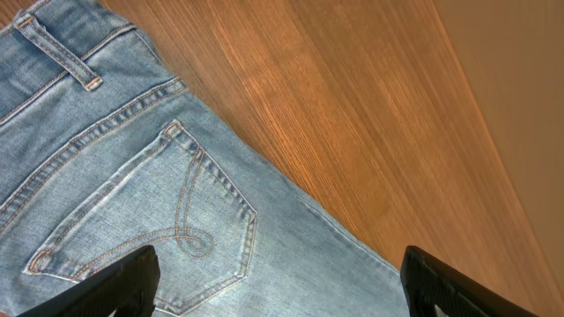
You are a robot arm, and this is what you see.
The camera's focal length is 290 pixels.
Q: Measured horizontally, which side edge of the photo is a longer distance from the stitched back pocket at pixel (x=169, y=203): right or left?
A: Right
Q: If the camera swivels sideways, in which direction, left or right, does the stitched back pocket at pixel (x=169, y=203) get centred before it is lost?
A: Left
